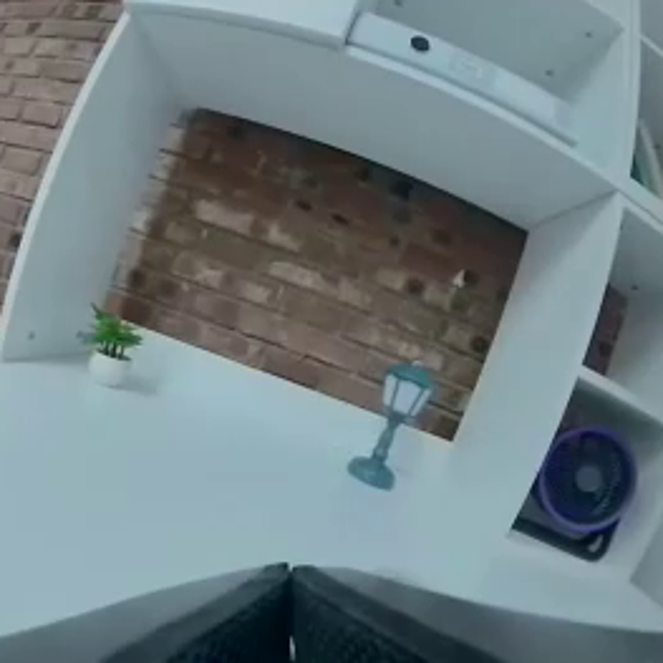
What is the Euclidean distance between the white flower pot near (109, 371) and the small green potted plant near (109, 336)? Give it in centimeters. roughly 5.1 centimetres
